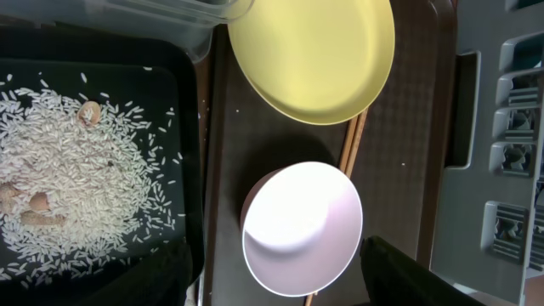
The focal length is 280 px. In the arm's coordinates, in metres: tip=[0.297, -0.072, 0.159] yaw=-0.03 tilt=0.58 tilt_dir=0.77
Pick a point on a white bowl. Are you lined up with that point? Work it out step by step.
White bowl: pixel (303, 211)
Where the gripper would land: (199, 185)
Offset right in the image ≈ 0.106 m
Offset up in the image ≈ -0.036 m
Image right, in the arm's axes = (cos(yaw), sin(yaw)) = (cos(-0.03), sin(-0.03)) = (1.000, -0.030)
Image up, in the arm's axes = (-sin(yaw), cos(yaw)) = (0.030, 1.000)
Move = offset right × image right + offset up × image up = 0.106 × (1.000, -0.030) + (-0.036) × (0.030, 1.000) = (0.105, -0.039) m
Target = tip + move = (0.297, -0.072) + (0.105, -0.039) = (0.402, -0.111) m
Distance to move = √(0.105² + (-0.039)²) = 0.112 m
Lined up (within 0.02 m)? 0.112 ≥ 0.02, so no
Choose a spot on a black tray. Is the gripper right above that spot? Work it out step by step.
Black tray: pixel (53, 52)
Where the gripper would land: (199, 185)
Offset right in the image ≈ -0.097 m
Offset up in the image ≈ 0.098 m
Image right, in the arm's axes = (cos(yaw), sin(yaw)) = (cos(-0.03), sin(-0.03)) = (1.000, -0.030)
Image up, in the arm's axes = (-sin(yaw), cos(yaw)) = (0.030, 1.000)
Move = offset right × image right + offset up × image up = -0.097 × (1.000, -0.030) + 0.098 × (0.030, 1.000) = (-0.094, 0.101) m
Target = tip + move = (0.297, -0.072) + (-0.094, 0.101) = (0.203, 0.029) m
Distance to move = √((-0.094)² + 0.101²) = 0.138 m
Lined up (within 0.02 m)? 0.138 ≥ 0.02, so no
